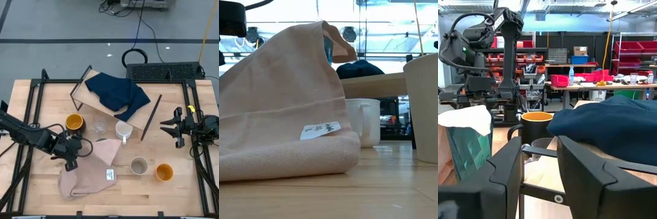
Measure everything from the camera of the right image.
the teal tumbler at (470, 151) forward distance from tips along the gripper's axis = 0.20 meters
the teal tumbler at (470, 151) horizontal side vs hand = left
